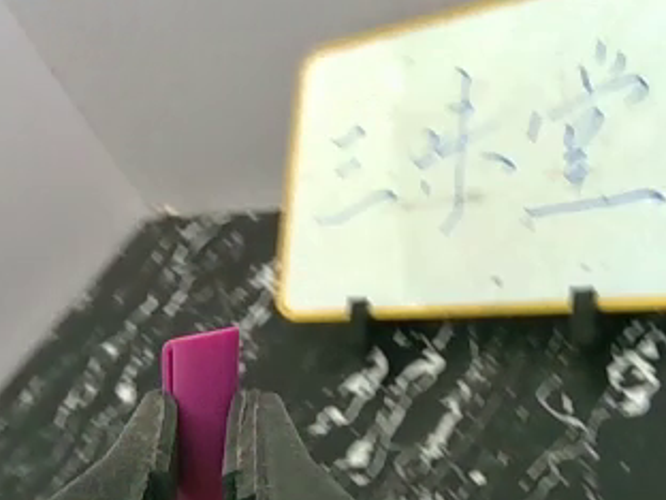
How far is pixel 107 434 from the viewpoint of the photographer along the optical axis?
2.064ft

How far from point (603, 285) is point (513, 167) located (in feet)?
0.319

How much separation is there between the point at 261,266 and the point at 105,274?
0.213 metres

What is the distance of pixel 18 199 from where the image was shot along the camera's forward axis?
820 mm

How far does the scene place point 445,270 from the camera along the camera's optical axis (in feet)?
1.760

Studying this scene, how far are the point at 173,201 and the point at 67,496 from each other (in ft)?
2.740

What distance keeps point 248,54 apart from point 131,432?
640 mm

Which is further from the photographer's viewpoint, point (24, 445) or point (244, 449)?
point (24, 445)

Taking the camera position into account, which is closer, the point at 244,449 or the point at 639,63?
the point at 244,449

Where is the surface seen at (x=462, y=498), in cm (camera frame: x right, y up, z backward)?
(6.8, -13.2, -44.5)

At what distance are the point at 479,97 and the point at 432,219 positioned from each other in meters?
0.085

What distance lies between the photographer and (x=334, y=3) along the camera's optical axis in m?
0.653

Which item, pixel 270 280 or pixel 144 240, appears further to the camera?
pixel 144 240

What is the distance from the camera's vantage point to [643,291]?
0.465 meters

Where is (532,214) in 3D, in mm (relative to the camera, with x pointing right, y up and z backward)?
(118, 20, -516)

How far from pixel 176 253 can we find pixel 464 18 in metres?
0.373

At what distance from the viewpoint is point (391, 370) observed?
54.9 cm

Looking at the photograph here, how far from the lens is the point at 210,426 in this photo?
137 millimetres

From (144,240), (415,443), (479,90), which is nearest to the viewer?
(415,443)

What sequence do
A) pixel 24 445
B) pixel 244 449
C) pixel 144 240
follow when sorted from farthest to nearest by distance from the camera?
pixel 144 240, pixel 24 445, pixel 244 449

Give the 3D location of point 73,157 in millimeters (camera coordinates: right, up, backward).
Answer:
(-274, 98, -874)

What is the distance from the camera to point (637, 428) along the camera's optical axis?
1.430ft

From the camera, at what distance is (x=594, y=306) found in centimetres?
47.0
